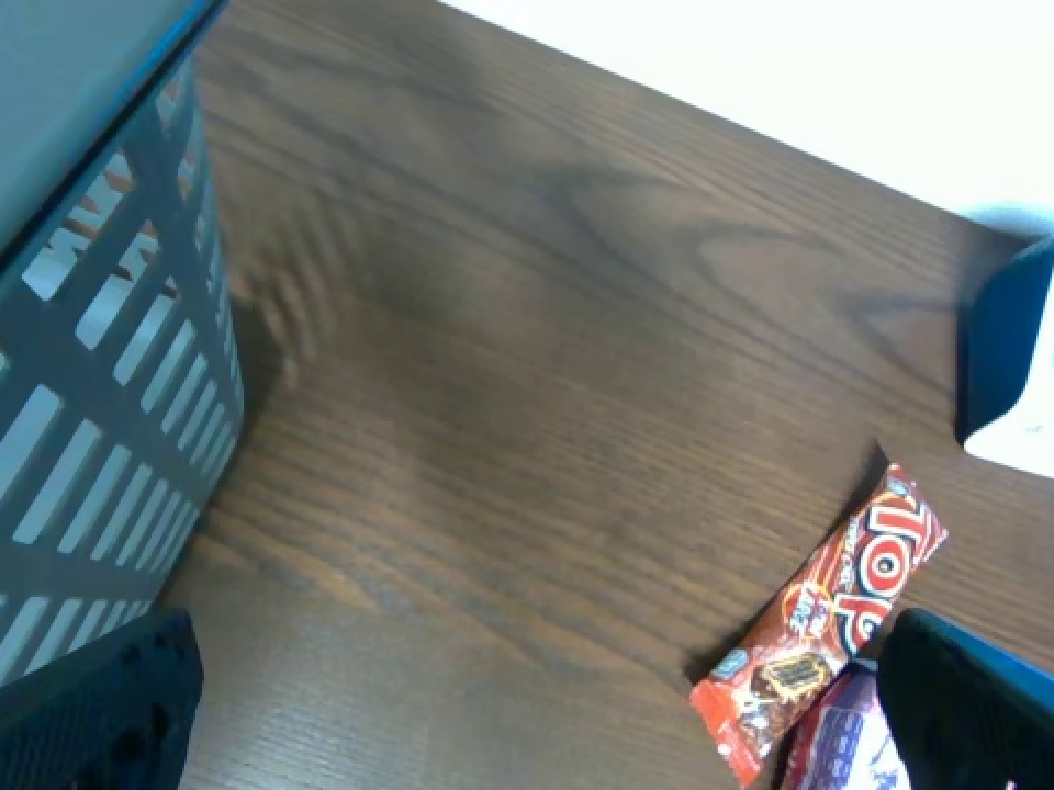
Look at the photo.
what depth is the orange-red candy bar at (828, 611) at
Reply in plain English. In camera coordinates, the orange-red candy bar at (828, 611) has a depth of 13.6in.
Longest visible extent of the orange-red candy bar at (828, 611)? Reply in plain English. The longest side of the orange-red candy bar at (828, 611) is approximately 6.5in.
